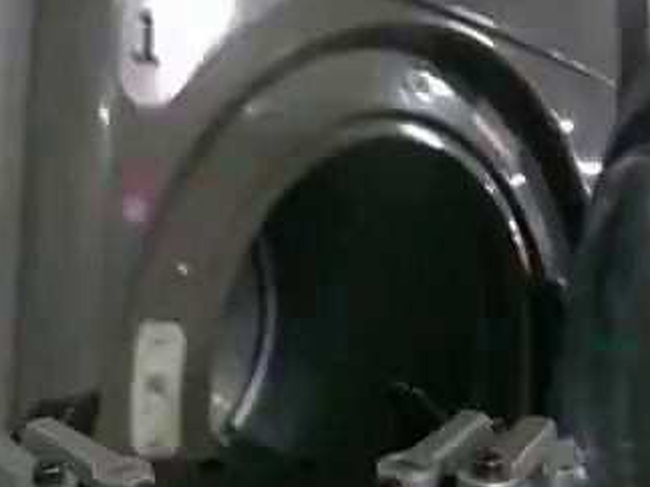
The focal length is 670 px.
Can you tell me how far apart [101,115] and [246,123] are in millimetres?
105

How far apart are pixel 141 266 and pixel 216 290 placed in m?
0.062

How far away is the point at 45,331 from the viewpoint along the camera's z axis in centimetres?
36.8

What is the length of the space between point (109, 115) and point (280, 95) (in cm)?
13.2

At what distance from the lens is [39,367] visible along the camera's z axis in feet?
1.202

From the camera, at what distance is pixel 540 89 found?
0.667 metres

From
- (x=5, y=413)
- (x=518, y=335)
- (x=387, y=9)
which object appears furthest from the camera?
(x=518, y=335)

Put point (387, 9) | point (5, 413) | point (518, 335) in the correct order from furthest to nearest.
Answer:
point (518, 335)
point (387, 9)
point (5, 413)

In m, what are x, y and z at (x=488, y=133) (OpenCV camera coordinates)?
(0.149, -0.103, 0.656)

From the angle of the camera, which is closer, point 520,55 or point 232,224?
point 232,224

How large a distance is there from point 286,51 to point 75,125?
162mm

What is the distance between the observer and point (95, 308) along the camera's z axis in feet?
1.247

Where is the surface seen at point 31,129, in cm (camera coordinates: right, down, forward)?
(-17.3, -6.7, 36.8)

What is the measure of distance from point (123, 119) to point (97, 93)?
0.071ft

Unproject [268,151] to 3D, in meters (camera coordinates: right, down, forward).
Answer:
(-0.041, -0.065, 0.469)

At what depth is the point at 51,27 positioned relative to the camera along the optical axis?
372mm

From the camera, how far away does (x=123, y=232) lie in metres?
0.388

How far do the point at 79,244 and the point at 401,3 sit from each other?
0.324 m

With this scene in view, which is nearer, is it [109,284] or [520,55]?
[109,284]

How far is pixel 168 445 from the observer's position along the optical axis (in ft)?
1.371

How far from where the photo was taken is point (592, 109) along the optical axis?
728 mm

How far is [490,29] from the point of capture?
620 mm

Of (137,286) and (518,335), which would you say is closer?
(137,286)
